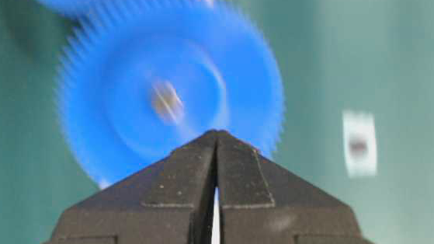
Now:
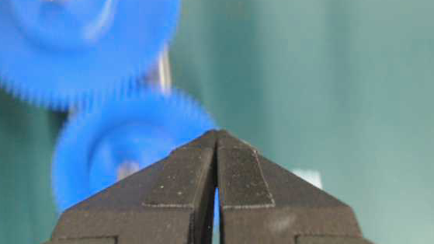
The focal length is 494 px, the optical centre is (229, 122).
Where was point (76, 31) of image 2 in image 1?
out of view
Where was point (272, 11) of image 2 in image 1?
out of view
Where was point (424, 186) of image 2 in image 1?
out of view
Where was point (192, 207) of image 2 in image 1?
on the gripper
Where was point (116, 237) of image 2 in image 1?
on the gripper
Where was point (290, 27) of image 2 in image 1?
out of view
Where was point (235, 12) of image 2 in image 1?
out of view
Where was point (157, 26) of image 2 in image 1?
out of view
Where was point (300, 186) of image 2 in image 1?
on the gripper
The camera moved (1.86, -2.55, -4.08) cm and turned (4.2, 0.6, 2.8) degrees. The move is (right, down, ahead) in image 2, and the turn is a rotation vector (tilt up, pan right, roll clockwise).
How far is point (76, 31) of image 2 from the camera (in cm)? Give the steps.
Match in image 1: out of view, so can't triangulate
Estimated depth: about 25.9 cm
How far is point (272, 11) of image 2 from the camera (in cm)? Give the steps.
Match in image 1: out of view, so can't triangulate
Estimated depth: about 32.2 cm
